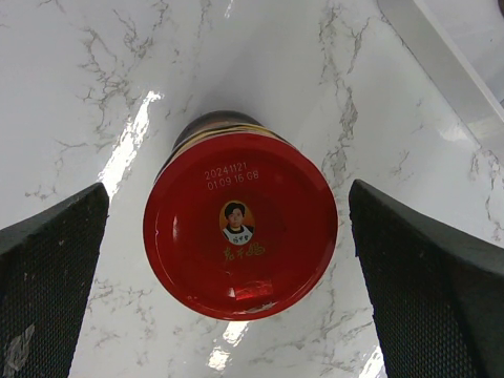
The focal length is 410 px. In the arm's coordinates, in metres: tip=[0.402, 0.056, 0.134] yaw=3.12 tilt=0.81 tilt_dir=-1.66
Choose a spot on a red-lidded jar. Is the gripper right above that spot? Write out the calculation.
Red-lidded jar: pixel (240, 225)
Going straight down, the gripper lands at: (225, 191)
Gap right in the picture ≈ 0.004 m
Gap up in the picture ≈ -0.009 m
Picture right, in the arm's axes = (cos(yaw), sin(yaw)) = (cos(3.12), sin(3.12)) = (-1.000, 0.022)
Picture up, in the arm's axes = (-sin(yaw), cos(yaw)) = (-0.022, -1.000)
Move = gap right × picture right + gap up × picture up = 0.004 × (-1.000, 0.022) + (-0.009) × (-0.022, -1.000) = (-0.004, 0.009) m
Goal = tip + move = (0.402, 0.056) + (-0.004, 0.009) = (0.398, 0.065) m
Length of the move = √((-0.004)² + 0.009²) = 0.010 m
Lined up (within 0.02 m)? 0.010 < 0.02, so yes
